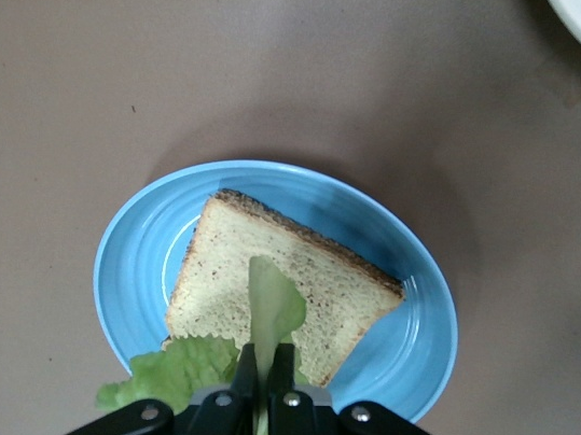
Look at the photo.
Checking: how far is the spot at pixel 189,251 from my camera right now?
around 21.5 cm

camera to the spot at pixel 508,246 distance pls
around 20.2 cm

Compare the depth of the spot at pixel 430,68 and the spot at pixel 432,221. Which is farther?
the spot at pixel 432,221

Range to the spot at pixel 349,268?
around 20.2 cm

